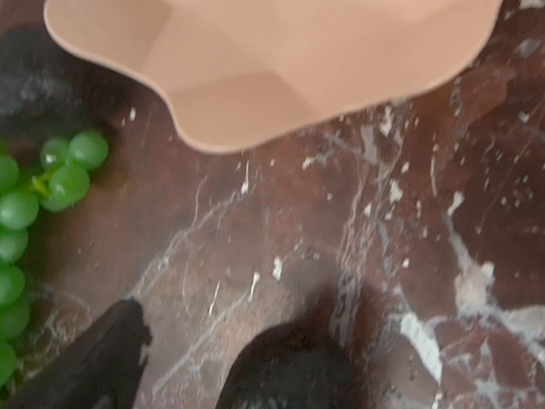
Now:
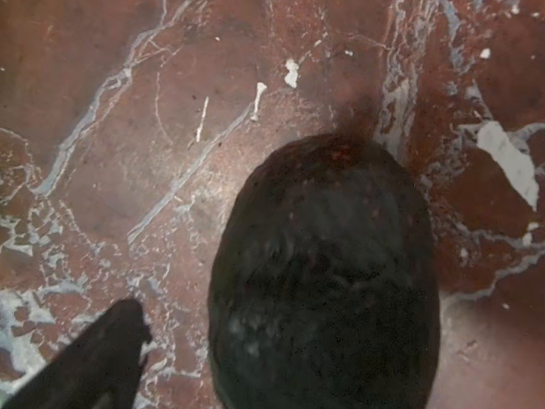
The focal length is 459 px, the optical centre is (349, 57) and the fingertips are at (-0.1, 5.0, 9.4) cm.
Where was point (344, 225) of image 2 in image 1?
[293, 392]
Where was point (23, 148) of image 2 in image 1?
[85, 313]
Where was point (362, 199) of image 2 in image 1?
[306, 374]
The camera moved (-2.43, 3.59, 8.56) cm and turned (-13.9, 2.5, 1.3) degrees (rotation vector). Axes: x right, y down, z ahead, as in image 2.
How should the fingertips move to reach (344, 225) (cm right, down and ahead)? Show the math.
Match in image 1: (293, 392)
Lens distortion: small
Without the rotation = (293, 392) rotated by (13.9, -2.5, -1.3) degrees = (287, 247)
Shift in x = 287 - 344 = -57 px
Pixels from centre = 287 - 349 = -62 px
Depth = (focal length · move right - pixels from centre · move ahead) / shift = (459 · (-2.43) - (-62) · 8.56) / (-57) = (-1115.37 - (-530.72)) / (-57) = -584.65 / (-57) = 10.3 cm
Right of the camera ≈ -0.1 cm
Down from the camera ≈ 3.5 cm
From the fingertips = (right, down, depth) - fingertips = (-0.1, 3.5, 10.3) - (-0.1, 5.0, 9.4) = (0.0, -1.5, 0.9) cm
Between the fingers? maybe
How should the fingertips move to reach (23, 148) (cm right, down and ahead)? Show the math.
Match in image 1: (85, 313)
Lens distortion: small
Without the rotation = (85, 313) rotated by (13.9, -2.5, -1.3) degrees = (90, 192)
Shift in x = 90 - 23 = 67 px
Pixels from centre = 90 - 349 = -259 px
Depth = (focal length · move right - pixels from centre · move ahead) / shift = (459 · (-2.43) - (-259) · 8.56) / 67 = (-1115.37 - (-2217.04)) / 67 = 1101.67 / 67 = 16.4 cm
Right of the camera ≈ -11.6 cm
Down from the camera ≈ 3.0 cm
From the fingertips = (right, down, depth) - fingertips = (-11.6, 3.0, 16.4) - (-0.1, 5.0, 9.4) = (-11.5, -2.0, 7.0) cm
Between the fingers? no
